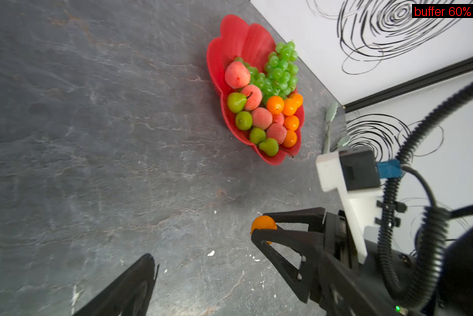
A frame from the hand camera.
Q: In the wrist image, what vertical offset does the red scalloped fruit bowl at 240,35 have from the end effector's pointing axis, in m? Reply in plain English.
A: Around 0.131 m up, I think.
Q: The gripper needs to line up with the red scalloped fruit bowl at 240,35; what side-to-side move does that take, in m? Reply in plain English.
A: 0.007 m right or so.
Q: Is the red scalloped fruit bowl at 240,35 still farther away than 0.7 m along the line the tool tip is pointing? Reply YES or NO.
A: NO
